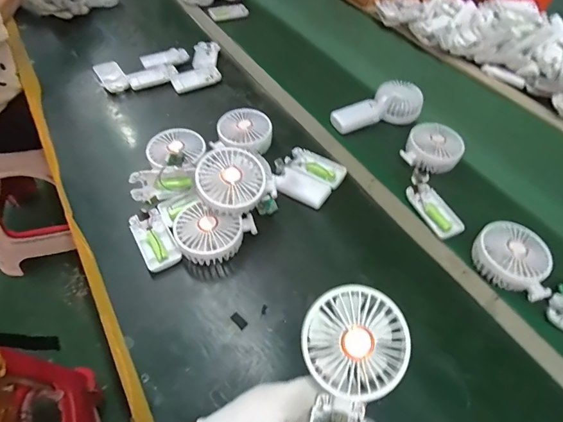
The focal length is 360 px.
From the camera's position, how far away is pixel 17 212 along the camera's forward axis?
135.1 centimetres

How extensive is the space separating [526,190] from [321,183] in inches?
14.45

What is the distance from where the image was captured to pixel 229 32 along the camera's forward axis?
0.95 metres

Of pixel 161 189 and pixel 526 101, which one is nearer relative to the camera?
pixel 161 189

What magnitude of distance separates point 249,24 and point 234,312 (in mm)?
799

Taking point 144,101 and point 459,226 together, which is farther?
point 144,101

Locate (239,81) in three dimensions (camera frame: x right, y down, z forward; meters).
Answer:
(-0.083, -0.259, 0.720)

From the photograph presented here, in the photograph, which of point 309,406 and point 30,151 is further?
point 30,151

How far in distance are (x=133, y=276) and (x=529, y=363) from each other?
0.48 m

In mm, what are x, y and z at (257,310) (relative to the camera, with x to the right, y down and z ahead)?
(-30, 122, 445)

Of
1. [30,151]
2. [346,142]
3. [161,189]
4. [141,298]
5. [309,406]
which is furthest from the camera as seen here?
[30,151]

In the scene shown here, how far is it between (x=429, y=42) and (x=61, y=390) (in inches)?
44.63

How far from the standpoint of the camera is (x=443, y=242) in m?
0.52

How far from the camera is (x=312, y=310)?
0.31 meters

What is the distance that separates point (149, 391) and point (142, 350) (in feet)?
0.15

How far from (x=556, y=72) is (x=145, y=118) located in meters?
0.83

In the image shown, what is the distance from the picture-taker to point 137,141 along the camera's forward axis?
630mm

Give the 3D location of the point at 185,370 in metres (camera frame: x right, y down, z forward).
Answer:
(-0.108, 0.178, 0.404)

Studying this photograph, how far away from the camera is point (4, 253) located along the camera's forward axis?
113.2 centimetres

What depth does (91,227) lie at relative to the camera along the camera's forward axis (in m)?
0.50

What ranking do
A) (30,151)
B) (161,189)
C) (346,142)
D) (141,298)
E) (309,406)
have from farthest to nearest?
(30,151) > (346,142) > (161,189) > (141,298) > (309,406)

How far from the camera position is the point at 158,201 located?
52.8 centimetres

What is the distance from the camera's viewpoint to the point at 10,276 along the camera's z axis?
3.813 feet
